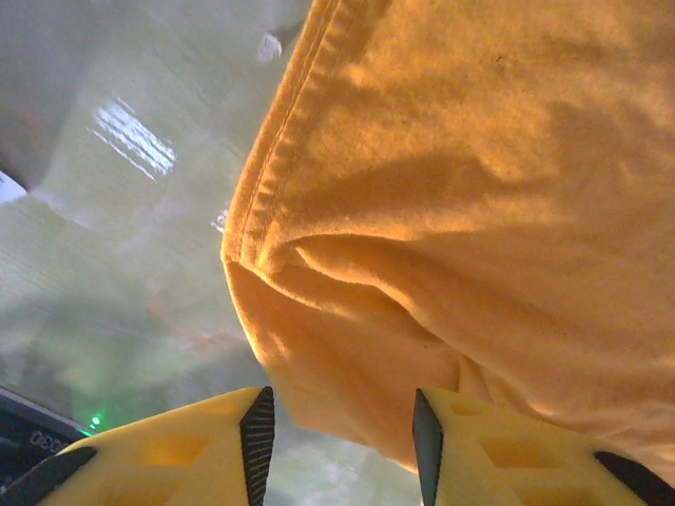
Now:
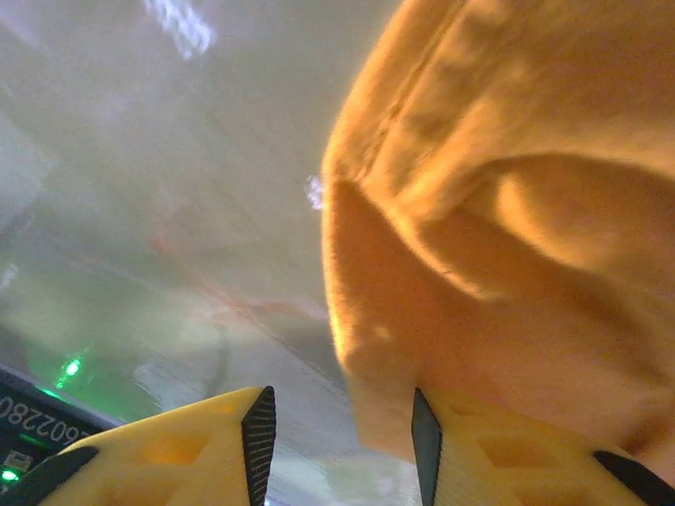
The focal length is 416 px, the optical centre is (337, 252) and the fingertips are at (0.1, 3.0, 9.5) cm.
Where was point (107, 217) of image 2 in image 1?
[121, 300]
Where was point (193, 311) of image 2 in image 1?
[173, 349]
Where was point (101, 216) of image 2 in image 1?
[118, 300]
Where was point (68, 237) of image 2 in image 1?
[100, 315]
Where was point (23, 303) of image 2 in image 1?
[72, 362]
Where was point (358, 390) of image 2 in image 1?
[280, 382]
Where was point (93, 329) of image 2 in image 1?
[115, 374]
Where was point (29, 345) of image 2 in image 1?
[74, 394]
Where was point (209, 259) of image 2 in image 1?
[178, 315]
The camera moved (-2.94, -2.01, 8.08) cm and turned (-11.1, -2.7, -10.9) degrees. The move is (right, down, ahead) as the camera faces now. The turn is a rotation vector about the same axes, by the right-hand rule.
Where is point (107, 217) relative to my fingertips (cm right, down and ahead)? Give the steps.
Same point in image 1: (121, 300)
Lens distortion: small
Corrected for the turn = (121, 300) rotated by (11.1, 2.7, 10.9) degrees = (147, 180)
Parallax in x = 147 - 107 = 40 px
Pixels from centre = 147 - 337 = -190 px
Depth = (focal length * move right - pixels from centre * move ahead) / parallax = (416 * (-2.94) - (-190) * 8.08) / 40 = (-1223.04 - (-1535.2)) / 40 = 312.16 / 40 = 7.8 cm
Right of the camera = (x - centre x) * depth / focal length = (107 - 337) * 7.8 / 416 = -4.3 cm
Down from the camera = (y - centre y) * depth / focal length = (217 - 252) * 7.8 / 416 = -0.7 cm
Offset = (right, down, depth) - fingertips = (-4.3, -0.7, 7.8) - (0.1, 3.0, 9.5) = (-4.4, -3.7, -1.7) cm
If I closed now, would that point be between the fingertips? no
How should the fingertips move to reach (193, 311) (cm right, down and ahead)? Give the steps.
Same point in image 1: (173, 349)
Lens distortion: small
Corrected for the turn = (173, 349) rotated by (11.1, 2.7, 10.9) degrees = (191, 237)
Parallax in y = 237 - 311 = -74 px
Pixels from centre = 237 - 252 = -15 px
Depth = (focal length * move down - pixels from centre * move ahead) / parallax = (416 * (-2.01) - (-15) * 8.08) / (-74) = (-836.16 - (-121.2)) / (-74) = -714.96 / (-74) = 9.7 cm
Right of the camera = (x - centre x) * depth / focal length = (193 - 337) * 9.7 / 416 = -3.4 cm
Down from the camera = (y - centre y) * depth / focal length = (311 - 252) * 9.7 / 416 = 1.4 cm
Offset = (right, down, depth) - fingertips = (-3.4, 1.4, 9.7) - (0.1, 3.0, 9.5) = (-3.5, -1.6, 0.2) cm
If I closed now, would that point be between the fingertips? maybe
